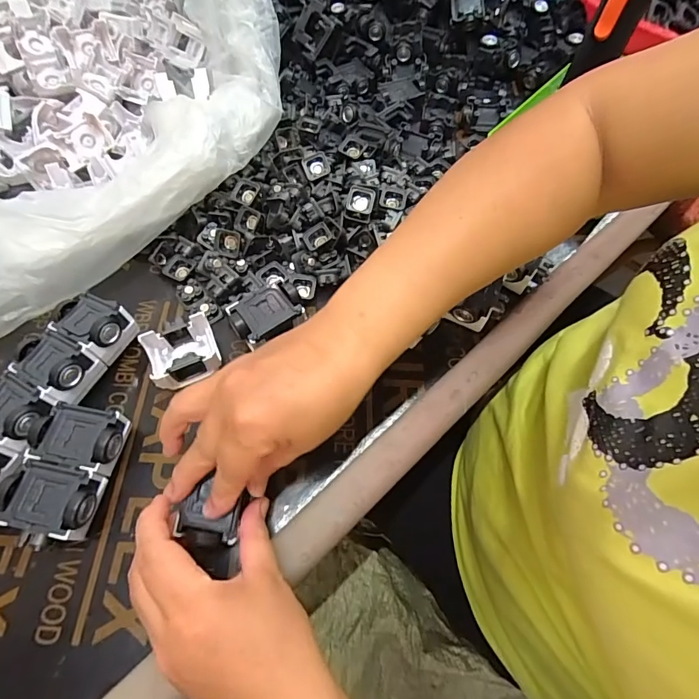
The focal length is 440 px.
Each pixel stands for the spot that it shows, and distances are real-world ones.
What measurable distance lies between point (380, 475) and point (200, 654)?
15.8 centimetres

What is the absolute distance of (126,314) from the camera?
37.1cm

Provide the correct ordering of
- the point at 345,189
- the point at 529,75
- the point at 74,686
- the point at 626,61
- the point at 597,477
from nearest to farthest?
the point at 597,477, the point at 626,61, the point at 74,686, the point at 345,189, the point at 529,75

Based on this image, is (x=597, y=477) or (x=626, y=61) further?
(x=626, y=61)

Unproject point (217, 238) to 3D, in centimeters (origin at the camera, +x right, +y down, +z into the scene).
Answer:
(-13.4, -11.5, 42.4)

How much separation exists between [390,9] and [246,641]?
2.253ft

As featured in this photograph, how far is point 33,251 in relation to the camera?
350 mm

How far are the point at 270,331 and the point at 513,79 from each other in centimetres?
48.6

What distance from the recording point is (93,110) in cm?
47.0

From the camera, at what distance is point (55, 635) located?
0.315 metres

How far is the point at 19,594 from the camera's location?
32.3 centimetres

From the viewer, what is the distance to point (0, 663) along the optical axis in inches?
12.16

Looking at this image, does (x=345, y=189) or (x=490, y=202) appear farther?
(x=345, y=189)

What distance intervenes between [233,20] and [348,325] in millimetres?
409

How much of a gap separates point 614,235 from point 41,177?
624 millimetres

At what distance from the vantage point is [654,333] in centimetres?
24.0

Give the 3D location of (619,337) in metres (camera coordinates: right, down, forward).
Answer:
(0.156, -0.009, 0.262)

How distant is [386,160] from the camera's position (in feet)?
1.541

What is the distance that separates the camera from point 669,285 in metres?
0.238

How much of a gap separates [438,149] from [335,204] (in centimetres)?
14.3

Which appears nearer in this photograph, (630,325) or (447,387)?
(630,325)

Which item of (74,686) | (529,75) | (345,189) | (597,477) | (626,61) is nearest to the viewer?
(597,477)

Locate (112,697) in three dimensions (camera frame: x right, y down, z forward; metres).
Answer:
(-0.152, 0.217, 0.301)
